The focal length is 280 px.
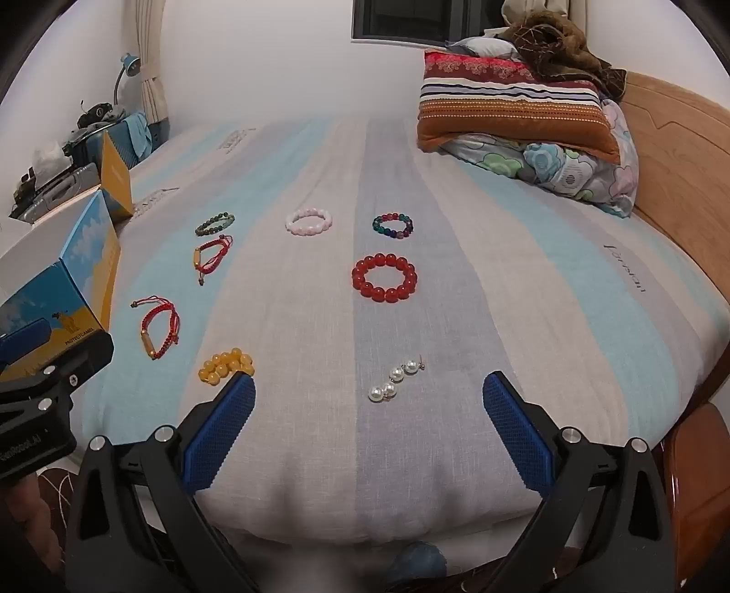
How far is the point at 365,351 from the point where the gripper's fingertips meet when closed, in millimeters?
113

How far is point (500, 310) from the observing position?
28.7cm

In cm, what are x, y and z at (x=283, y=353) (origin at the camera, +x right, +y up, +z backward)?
(-7.7, -4.9, -23.3)

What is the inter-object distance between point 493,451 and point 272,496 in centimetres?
16.4

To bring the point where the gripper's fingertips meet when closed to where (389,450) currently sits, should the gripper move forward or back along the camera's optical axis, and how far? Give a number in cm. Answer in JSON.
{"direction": "forward", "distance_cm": 4.9}

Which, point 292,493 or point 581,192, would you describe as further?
point 581,192

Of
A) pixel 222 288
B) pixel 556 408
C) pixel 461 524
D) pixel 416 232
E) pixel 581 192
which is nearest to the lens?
pixel 461 524

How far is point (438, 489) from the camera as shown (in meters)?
0.159

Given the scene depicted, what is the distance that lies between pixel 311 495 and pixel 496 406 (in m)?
0.138

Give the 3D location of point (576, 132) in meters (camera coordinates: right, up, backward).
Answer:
(0.576, 0.464, -0.532)

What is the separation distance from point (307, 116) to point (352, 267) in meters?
1.123

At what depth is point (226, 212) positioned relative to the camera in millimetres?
411

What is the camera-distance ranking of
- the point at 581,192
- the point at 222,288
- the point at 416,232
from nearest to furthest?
the point at 222,288
the point at 416,232
the point at 581,192

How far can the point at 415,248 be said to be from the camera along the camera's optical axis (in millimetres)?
365

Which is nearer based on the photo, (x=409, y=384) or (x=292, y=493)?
(x=292, y=493)

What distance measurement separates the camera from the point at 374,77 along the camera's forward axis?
37.41 inches

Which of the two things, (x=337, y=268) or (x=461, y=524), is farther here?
(x=337, y=268)

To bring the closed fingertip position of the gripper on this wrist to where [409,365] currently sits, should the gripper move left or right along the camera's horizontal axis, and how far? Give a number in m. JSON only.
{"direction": "right", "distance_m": 0.029}

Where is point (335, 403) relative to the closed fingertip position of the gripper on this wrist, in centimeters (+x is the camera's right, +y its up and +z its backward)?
(-2.9, -4.5, -7.4)

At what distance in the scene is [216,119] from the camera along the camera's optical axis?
101.9 cm

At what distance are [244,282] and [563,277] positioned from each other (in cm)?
42.5

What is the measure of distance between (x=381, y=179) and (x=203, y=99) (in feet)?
3.782

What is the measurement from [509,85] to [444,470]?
101.6 cm

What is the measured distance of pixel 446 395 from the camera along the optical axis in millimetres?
213

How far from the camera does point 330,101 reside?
1.024 meters

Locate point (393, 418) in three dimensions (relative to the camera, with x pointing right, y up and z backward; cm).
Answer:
(1.6, -9.1, -19.7)

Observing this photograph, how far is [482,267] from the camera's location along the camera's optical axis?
34.4 cm
